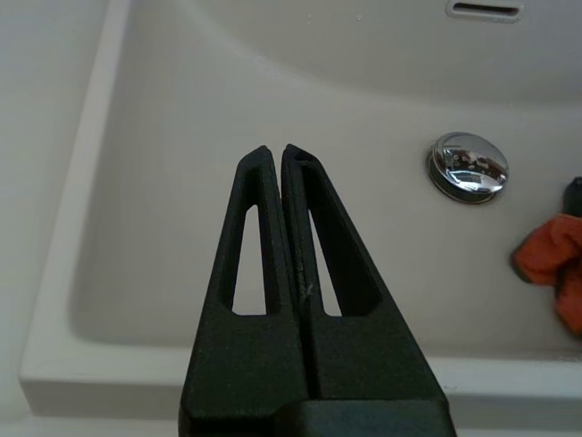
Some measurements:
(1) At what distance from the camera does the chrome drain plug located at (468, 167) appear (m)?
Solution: It's about 0.432 meters away.
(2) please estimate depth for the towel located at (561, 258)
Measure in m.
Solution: I'd estimate 0.374 meters.
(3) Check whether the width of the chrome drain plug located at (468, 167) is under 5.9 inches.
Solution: yes
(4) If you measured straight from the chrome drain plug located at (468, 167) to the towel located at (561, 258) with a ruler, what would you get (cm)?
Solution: Close to 10.2 centimeters.
